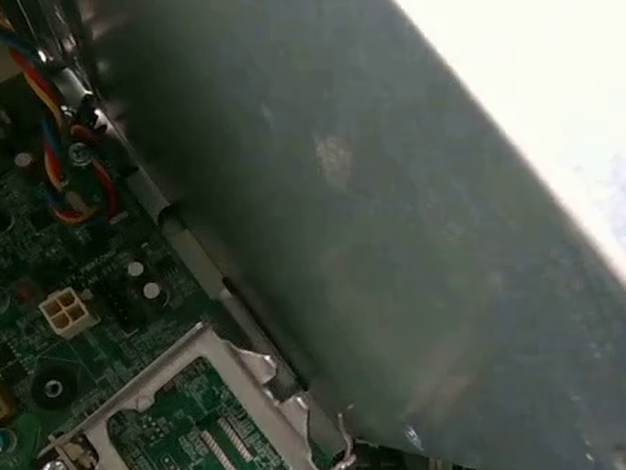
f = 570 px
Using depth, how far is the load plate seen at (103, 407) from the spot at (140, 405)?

About 0.4 inches.

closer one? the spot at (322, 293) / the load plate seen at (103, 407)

The spot at (322, 293).

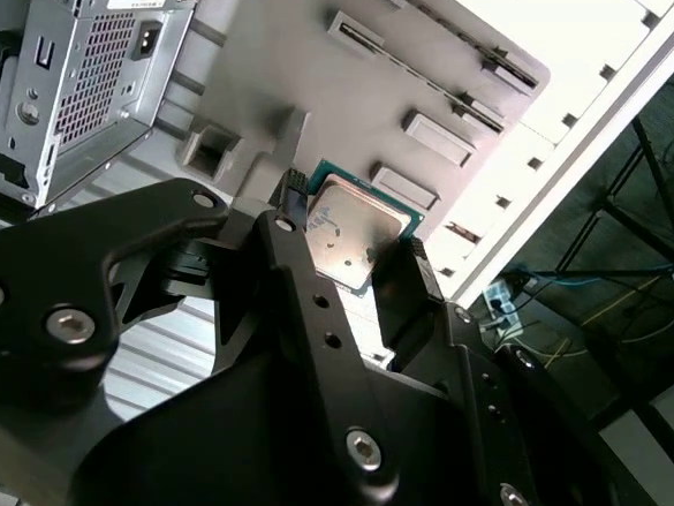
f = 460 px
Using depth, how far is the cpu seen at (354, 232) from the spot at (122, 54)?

About 8.4 inches.

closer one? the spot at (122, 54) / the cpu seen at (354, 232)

The cpu seen at (354, 232).

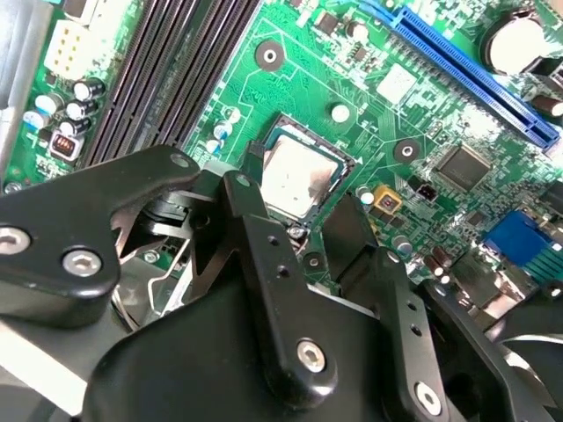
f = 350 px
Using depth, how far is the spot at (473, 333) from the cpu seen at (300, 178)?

About 3.6 inches.

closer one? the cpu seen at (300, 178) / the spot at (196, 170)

The spot at (196, 170).

